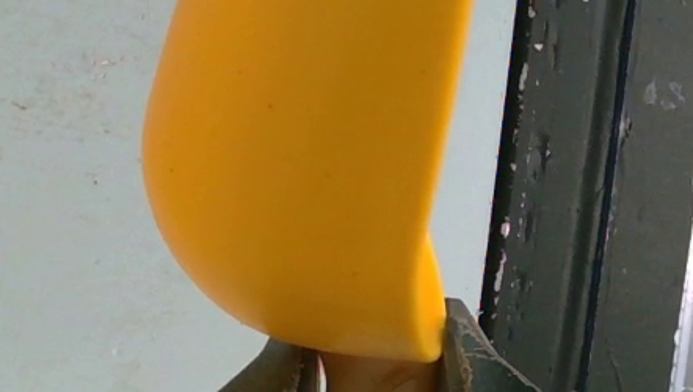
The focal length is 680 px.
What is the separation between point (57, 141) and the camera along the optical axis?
0.292m

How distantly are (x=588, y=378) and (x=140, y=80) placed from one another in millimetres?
271

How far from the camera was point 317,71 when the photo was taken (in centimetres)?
7.8

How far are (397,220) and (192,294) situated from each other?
0.241 m

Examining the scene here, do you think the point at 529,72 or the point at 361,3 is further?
the point at 529,72

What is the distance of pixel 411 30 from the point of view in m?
0.074

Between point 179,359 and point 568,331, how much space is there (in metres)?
0.200

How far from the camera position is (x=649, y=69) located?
35.9cm

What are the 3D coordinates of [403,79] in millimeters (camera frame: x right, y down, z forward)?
(6, -13, 75)

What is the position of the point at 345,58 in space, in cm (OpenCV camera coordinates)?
(0.0, -1.5, 7.6)

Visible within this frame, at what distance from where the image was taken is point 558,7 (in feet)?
1.140

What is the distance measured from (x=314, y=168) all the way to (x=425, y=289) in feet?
0.074

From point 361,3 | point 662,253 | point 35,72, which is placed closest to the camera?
point 361,3

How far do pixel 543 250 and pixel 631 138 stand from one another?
0.079 m

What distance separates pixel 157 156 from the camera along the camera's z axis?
91 millimetres

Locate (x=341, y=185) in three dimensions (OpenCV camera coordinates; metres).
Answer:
(-0.001, -0.001, 0.081)

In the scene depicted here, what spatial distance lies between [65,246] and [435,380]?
0.225 m

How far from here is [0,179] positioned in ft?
0.941

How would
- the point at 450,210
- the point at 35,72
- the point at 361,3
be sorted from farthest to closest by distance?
the point at 450,210
the point at 35,72
the point at 361,3

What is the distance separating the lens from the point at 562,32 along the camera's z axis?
0.348m

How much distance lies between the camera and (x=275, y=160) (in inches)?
3.23

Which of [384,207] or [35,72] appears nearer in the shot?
[384,207]

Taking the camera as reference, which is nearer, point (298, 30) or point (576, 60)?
point (298, 30)
